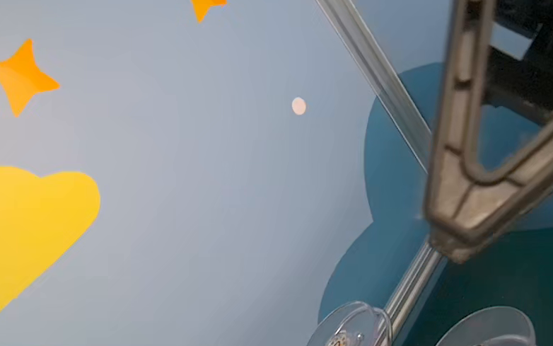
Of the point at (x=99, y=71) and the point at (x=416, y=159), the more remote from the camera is the point at (x=416, y=159).
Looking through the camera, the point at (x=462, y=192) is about 97mm away.
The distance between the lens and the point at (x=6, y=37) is 575mm.
